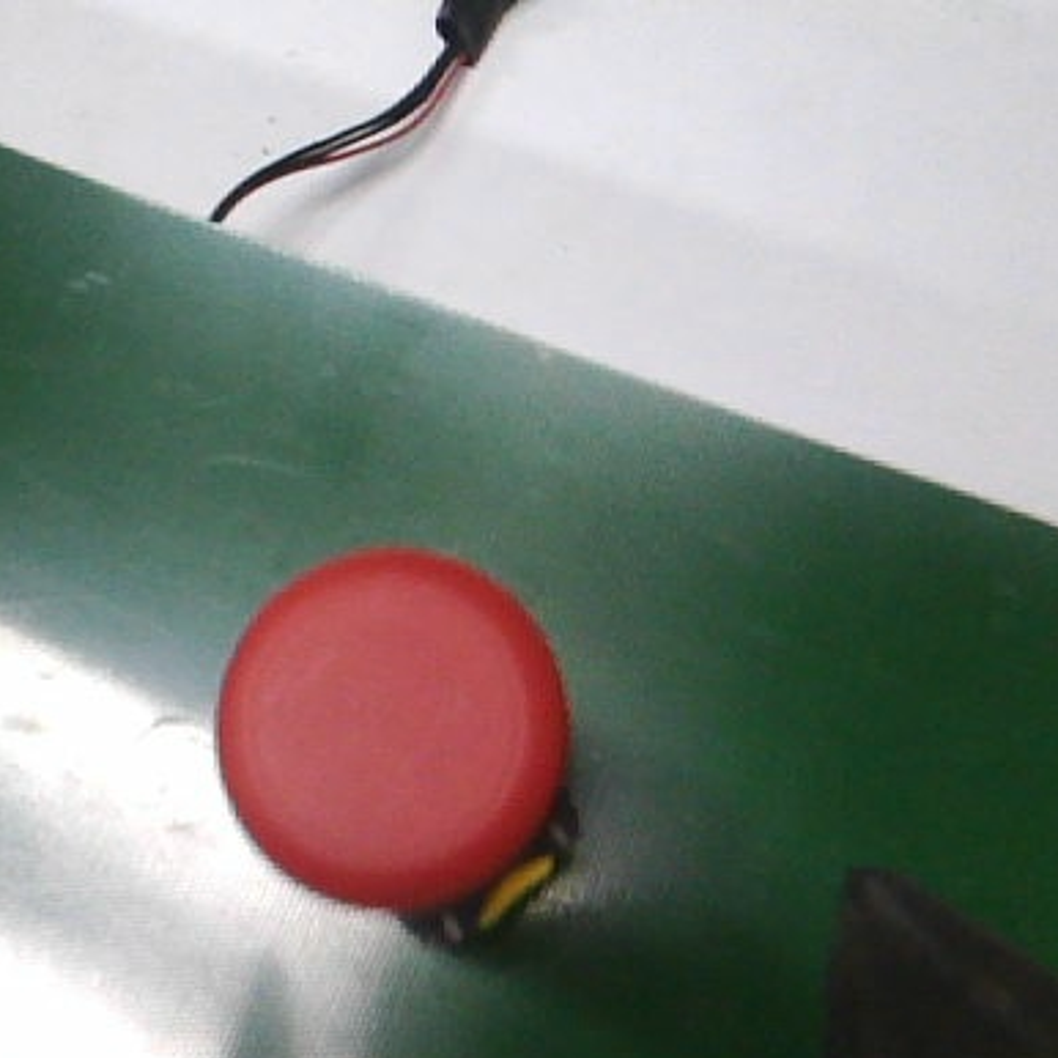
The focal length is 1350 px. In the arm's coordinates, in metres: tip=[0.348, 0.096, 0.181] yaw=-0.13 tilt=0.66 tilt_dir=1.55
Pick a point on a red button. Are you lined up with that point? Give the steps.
Red button: at (390, 711)
Where the gripper would land if lowered straight down: (448, 1014)
Offset right in the image ≈ 0.000 m
Offset up in the image ≈ 0.025 m
Image right, in the arm's axes = (cos(yaw), sin(yaw)) = (cos(-0.13), sin(-0.13)) = (0.992, -0.130)
Image up, in the arm's axes = (-sin(yaw), cos(yaw)) = (0.130, 0.992)
Move = offset right × image right + offset up × image up = 0.000 × (0.992, -0.130) + 0.025 × (0.130, 0.992) = (0.003, 0.025) m
New position = tip + move = (0.348, 0.096) + (0.003, 0.025) = (0.351, 0.121) m
Length of the move = √(0.003² + 0.025²) = 0.025 m
Lined up (within 0.02 m)? 0.025 ≥ 0.02, so no
